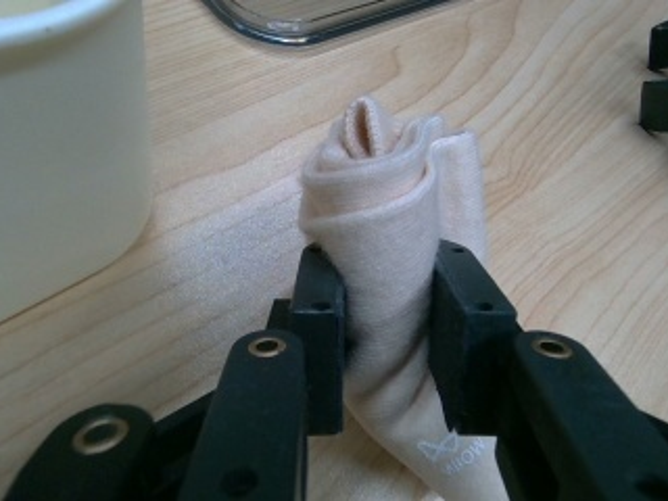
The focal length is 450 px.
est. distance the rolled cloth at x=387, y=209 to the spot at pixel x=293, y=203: 2.7 inches
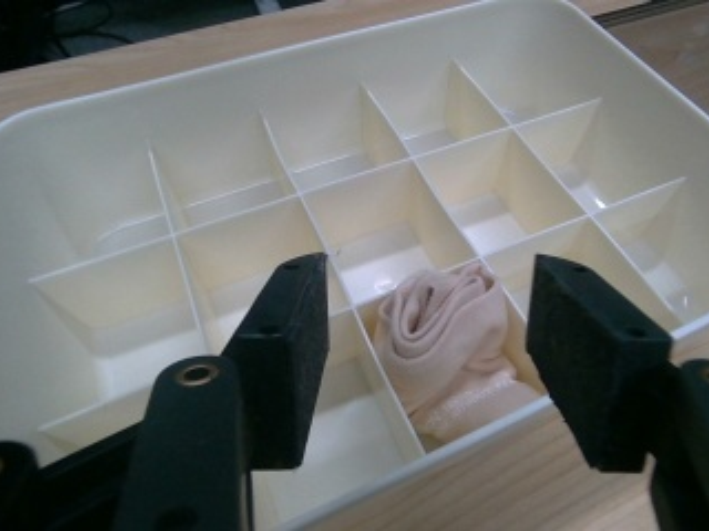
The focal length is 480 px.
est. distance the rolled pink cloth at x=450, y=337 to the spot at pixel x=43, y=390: 5.9 inches
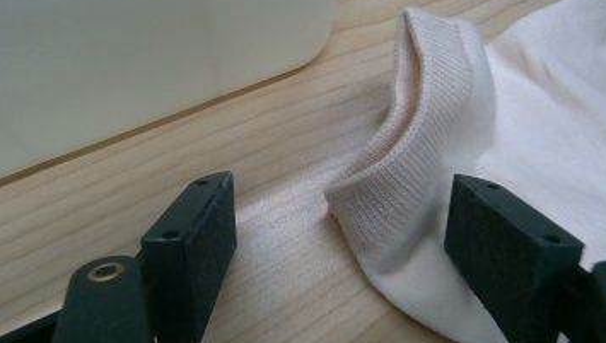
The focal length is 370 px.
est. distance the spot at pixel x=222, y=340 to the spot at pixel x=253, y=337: 0.3 inches
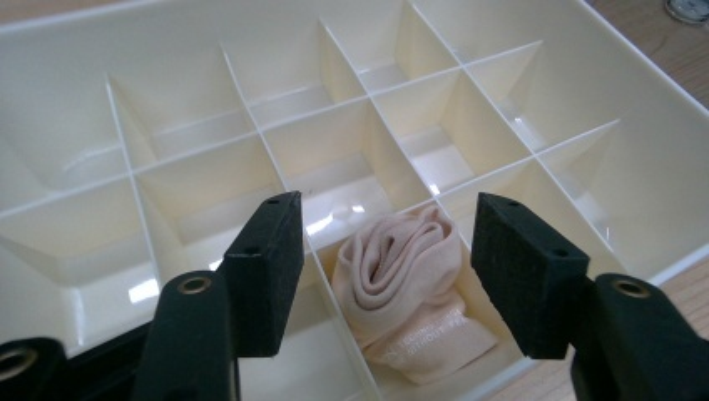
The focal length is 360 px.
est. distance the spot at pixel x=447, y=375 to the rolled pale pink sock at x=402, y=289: 1.8 inches
